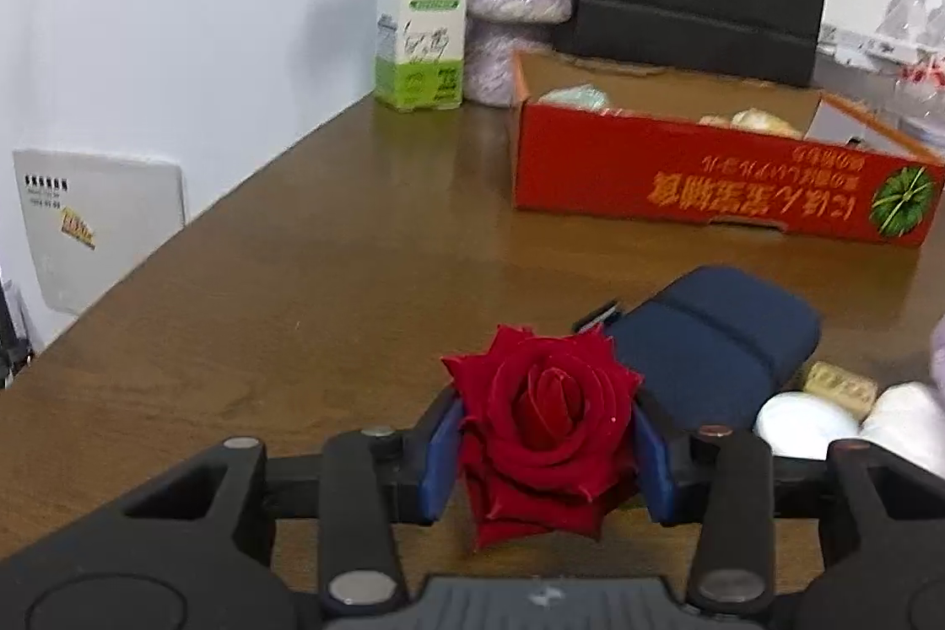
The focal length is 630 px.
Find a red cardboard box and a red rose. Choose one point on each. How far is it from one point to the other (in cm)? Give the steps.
Red cardboard box: pixel (721, 185), depth ≈ 39.7 cm
Red rose: pixel (548, 430), depth ≈ 13.1 cm
Offset across the image ≈ 13.8 cm
Depth offset = 39.7 - 13.1 = 26.6 cm
Straight-line distance = √(offset across the image² + depth offset²) = √(13.8² + 26.6²) = 30.0 cm
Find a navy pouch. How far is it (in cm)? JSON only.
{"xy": [713, 354], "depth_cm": 22.6}
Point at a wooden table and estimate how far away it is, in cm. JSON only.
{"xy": [283, 278], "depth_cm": 29.3}
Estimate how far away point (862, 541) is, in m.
0.065
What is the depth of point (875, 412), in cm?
22.4
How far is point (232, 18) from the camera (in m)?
0.727
